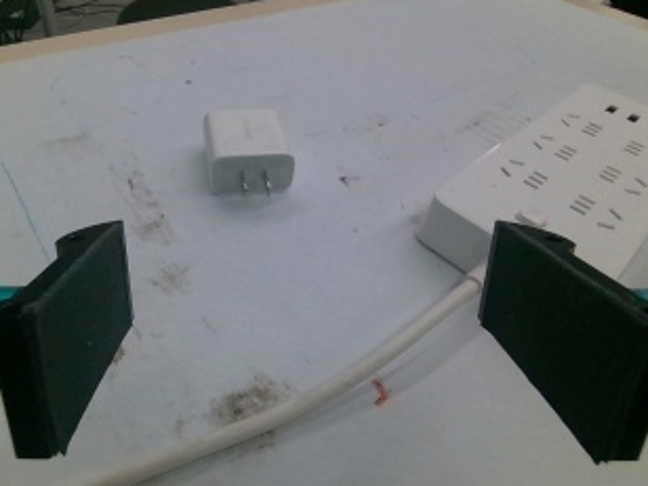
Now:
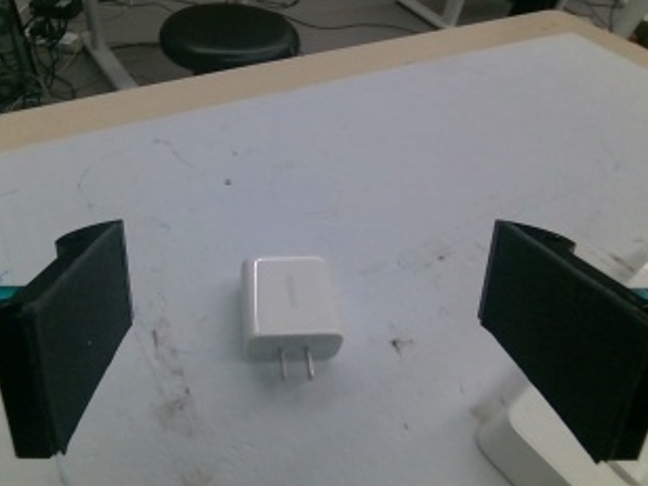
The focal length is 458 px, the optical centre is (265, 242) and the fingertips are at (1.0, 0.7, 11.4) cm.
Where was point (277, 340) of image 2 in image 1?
[237, 163]
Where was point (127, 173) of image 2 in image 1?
[95, 79]
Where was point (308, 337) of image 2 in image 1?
[264, 159]
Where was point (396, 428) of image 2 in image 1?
[347, 232]
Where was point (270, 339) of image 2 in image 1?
[230, 162]
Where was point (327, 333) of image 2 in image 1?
[280, 154]
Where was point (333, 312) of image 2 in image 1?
[284, 142]
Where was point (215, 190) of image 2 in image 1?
[177, 87]
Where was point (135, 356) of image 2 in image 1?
[115, 198]
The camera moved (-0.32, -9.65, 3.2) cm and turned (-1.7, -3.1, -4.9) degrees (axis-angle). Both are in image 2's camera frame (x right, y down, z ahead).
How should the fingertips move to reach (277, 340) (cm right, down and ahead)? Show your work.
Match in image 1: (237, 163)
Lens distortion: small
Without the rotation = (237, 163) rotated by (1.7, 3.1, 4.9) degrees = (269, 148)
Disparity in y = 148 - 340 = -192 px
Pixels from centre = 148 - 242 = -94 px
Depth = (focal length · move down - pixels from centre · move ahead) / disparity = (458 · (-9.65) - (-94) · 3.2) / (-192) = (-4419.7 - (-300.8)) / (-192) = -4118.9 / (-192) = 21.5 cm
Right of the camera = (x - centre x) · depth / focal length = (277 - 265) · 21.5 / 458 = 0.6 cm
Down from the camera = (y - centre y) · depth / focal length = (340 - 242) · 21.5 / 458 = 4.6 cm
Offset = (right, down, depth) - fingertips = (0.6, 4.6, 21.5) - (1.0, 0.7, 11.4) = (-0.4, 3.9, 10.1) cm
Between the fingers? no
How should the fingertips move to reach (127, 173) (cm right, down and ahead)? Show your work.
Match in image 1: (95, 79)
Lens distortion: small
Without the rotation = (95, 79) rotated by (1.7, 3.1, 4.9) degrees = (136, 54)
Disparity in y = 54 - 173 = -119 px
Pixels from centre = 54 - 242 = -188 px
Depth = (focal length · move down - pixels from centre · move ahead) / disparity = (458 · (-9.65) - (-188) · 3.2) / (-119) = (-4419.7 - (-601.6)) / (-119) = -3818.1 / (-119) = 32.1 cm
Right of the camera = (x - centre x) · depth / focal length = (127 - 265) · 32.1 / 458 = -9.7 cm
Down from the camera = (y - centre y) · depth / focal length = (173 - 242) · 32.1 / 458 = -4.8 cm
Offset = (right, down, depth) - fingertips = (-9.7, -4.8, 32.1) - (1.0, 0.7, 11.4) = (-10.7, -5.5, 20.7) cm
Between the fingers? no
